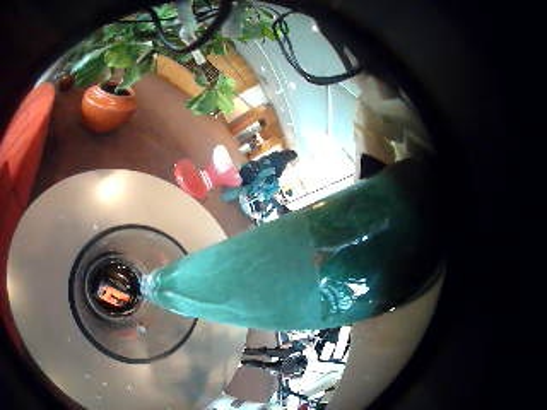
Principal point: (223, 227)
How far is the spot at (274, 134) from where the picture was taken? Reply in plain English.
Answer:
16.9 feet.
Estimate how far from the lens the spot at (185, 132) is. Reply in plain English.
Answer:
About 7.1 feet.
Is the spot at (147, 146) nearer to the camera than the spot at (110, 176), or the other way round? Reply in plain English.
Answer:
The nearer one is the spot at (110, 176).
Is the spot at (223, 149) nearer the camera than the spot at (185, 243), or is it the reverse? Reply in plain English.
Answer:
That would be the spot at (185, 243).
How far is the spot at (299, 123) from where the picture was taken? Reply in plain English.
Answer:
Maybe 10.7 feet.
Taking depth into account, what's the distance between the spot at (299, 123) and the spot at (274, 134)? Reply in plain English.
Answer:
roughly 6.9 feet
